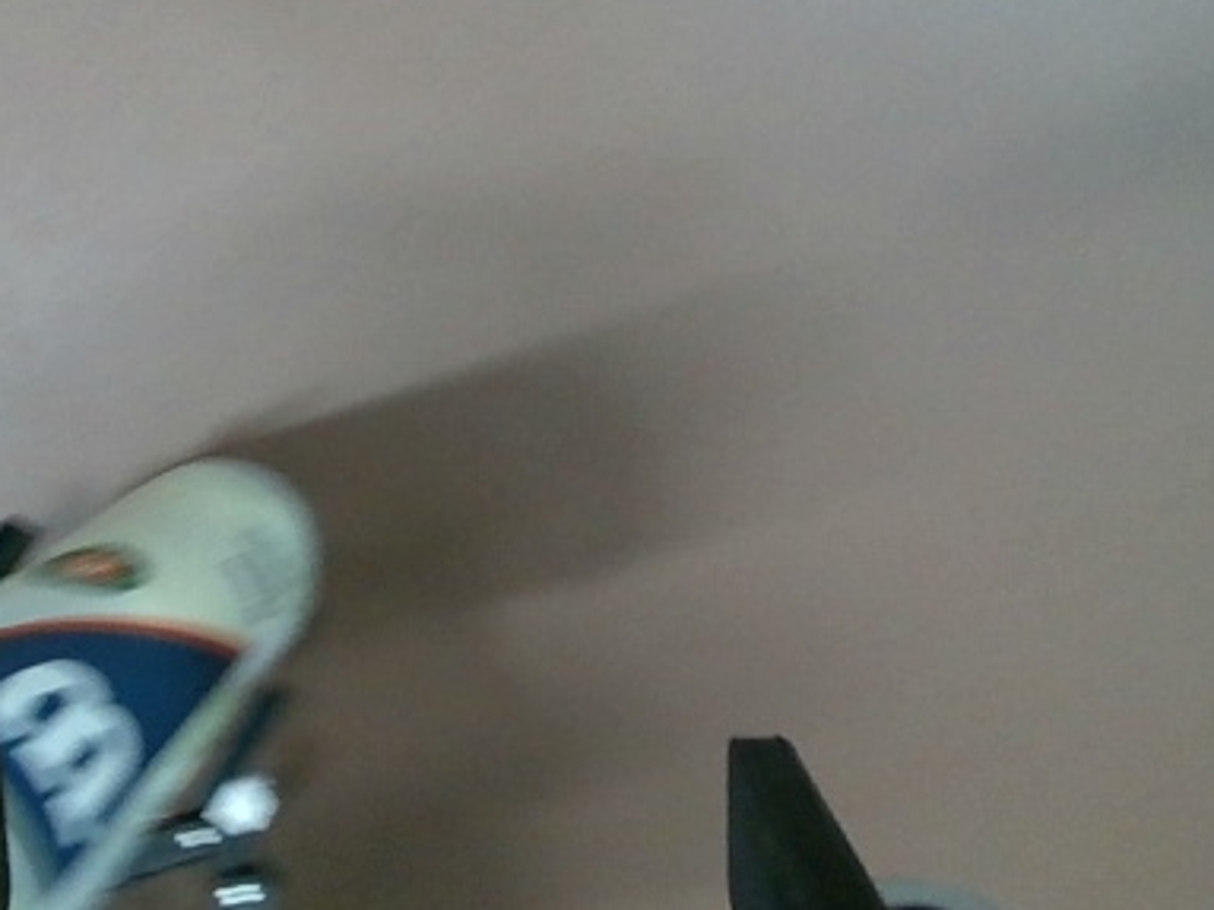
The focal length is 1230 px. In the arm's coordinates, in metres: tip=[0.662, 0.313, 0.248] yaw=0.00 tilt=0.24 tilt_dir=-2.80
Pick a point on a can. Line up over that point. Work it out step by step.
Can: at (112, 661)
Where the gripper would land: (576, 352)
Gap right in the picture ≈ -0.095 m
Gap up in the picture ≈ -0.048 m
Picture right, in the arm's axes = (cos(yaw), sin(yaw)) = (cos(0.00), sin(0.00)) = (1.000, 0.000)
Picture up, in the arm's axes = (-sin(yaw), cos(yaw)) = (0.000, 1.000)
Move = gap right * picture right + gap up * picture up = -0.095 * (1.000, 0.000) + (-0.048) * (0.000, 1.000) = (-0.095, -0.048) m
Goal = tip + move = (0.662, 0.313) + (-0.095, -0.048) = (0.567, 0.265) m
Length of the move = sqrt((-0.095)^2 + (-0.048)^2) = 0.106 m
Lined up already (within 0.02 m)? 0.106 >= 0.02, so no
